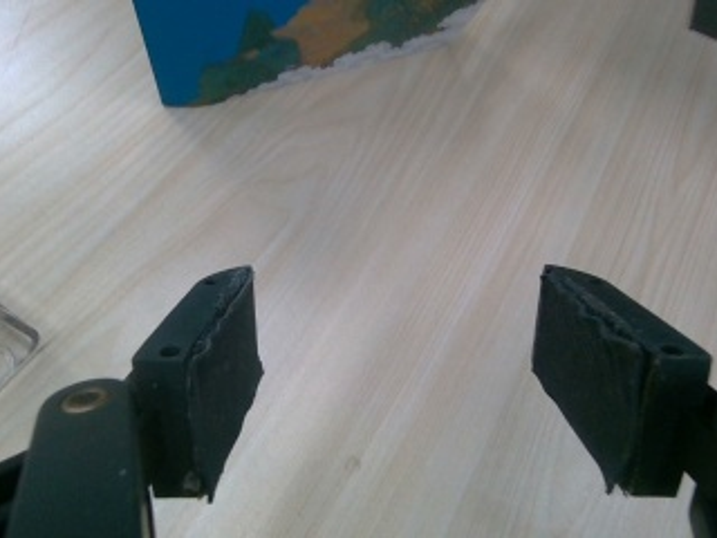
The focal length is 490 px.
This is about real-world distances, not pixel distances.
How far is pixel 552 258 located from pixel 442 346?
7.6cm

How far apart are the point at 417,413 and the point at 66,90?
0.749 feet

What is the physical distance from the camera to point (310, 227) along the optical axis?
22.7 centimetres

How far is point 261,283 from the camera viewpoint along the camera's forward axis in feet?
0.694

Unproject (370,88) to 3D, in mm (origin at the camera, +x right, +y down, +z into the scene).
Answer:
(7, -100, 269)

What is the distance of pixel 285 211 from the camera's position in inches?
8.97

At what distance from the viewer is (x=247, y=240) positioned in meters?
0.219

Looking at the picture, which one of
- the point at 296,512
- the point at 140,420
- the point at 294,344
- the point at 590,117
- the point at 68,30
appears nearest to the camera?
the point at 140,420

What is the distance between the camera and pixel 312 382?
0.648 feet

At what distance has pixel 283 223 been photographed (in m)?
0.225

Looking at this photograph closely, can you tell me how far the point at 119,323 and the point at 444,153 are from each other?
6.93 inches

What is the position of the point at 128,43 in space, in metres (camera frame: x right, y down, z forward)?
(-0.123, -0.120, 0.256)

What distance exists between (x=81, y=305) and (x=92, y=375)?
0.030m

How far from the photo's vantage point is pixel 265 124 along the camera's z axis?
0.811 feet

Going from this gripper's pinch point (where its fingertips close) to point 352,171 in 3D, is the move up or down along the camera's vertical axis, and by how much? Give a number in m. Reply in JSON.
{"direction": "up", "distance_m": 0.056}

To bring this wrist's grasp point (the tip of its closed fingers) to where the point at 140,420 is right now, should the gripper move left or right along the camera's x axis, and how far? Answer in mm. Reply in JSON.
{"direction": "left", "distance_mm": 38}

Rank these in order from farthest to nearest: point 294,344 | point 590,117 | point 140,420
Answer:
point 590,117 → point 294,344 → point 140,420

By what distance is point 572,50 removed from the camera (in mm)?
307

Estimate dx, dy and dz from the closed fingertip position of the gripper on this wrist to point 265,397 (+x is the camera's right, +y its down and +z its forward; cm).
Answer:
(-4.5, 4.4, 7.8)

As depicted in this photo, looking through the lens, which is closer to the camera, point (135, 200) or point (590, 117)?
point (135, 200)

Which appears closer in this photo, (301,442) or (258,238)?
(301,442)

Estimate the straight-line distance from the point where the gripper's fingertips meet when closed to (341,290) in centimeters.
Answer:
10.3

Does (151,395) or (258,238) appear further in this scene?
(258,238)

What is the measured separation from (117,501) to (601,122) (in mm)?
308

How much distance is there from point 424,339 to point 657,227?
147 mm

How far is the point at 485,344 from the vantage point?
0.710 ft

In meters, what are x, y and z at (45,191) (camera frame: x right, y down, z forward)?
(-0.140, -0.035, 0.214)
